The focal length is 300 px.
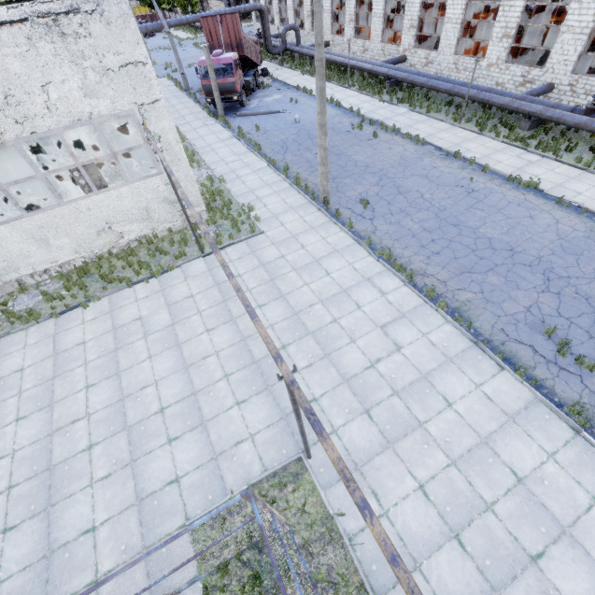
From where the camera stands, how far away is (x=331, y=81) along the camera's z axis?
28309mm

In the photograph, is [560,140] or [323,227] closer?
[323,227]

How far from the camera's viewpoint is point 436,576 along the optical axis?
5.87m

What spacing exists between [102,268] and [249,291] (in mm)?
7210

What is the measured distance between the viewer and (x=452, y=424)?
766 centimetres

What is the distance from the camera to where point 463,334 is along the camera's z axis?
9.33 m

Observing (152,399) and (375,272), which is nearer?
(152,399)

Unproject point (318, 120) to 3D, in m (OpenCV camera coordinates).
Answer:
(0.84, -7.23, 12.20)

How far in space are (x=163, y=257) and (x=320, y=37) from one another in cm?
1032

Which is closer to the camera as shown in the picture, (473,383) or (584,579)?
(584,579)

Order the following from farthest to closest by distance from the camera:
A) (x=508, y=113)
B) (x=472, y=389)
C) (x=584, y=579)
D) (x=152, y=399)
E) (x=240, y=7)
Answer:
(x=240, y=7), (x=508, y=113), (x=152, y=399), (x=472, y=389), (x=584, y=579)

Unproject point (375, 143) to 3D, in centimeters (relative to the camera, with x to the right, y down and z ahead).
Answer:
(490, -973, 1892)

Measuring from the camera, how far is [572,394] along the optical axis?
785 cm

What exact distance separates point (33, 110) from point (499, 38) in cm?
2792

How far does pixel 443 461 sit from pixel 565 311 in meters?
6.57

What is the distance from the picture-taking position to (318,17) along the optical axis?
32.4 feet

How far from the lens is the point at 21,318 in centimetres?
1168

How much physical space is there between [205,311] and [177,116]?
23.9 m

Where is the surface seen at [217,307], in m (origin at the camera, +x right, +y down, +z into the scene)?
(-2.98, 0.39, 11.10)

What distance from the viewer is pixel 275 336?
9981mm

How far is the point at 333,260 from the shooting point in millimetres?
12169

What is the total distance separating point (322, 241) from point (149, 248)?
7964mm

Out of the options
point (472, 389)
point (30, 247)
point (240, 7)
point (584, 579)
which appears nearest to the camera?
point (584, 579)
